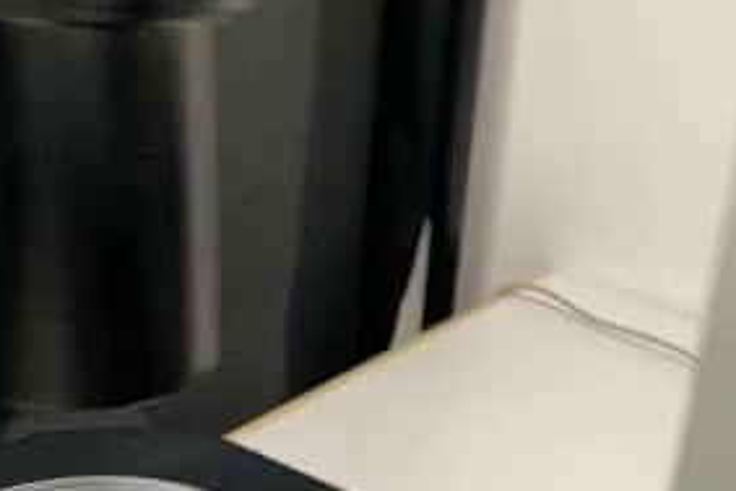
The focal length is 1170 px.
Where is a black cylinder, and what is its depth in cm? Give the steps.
Location: (81, 120)
Edge pixels: (77, 28), (83, 407)
Size in the image = sqrt((83 - 77)**2 + (407 - 28)**2) = 379 px
Real size ~ 6.6 cm
Distance from the camera = focal length * real size / size in the image = 1170 * 6.6 / 379 = 20.4 cm
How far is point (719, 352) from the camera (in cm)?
14.1
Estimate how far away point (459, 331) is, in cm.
88.7
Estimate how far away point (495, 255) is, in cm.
99.3
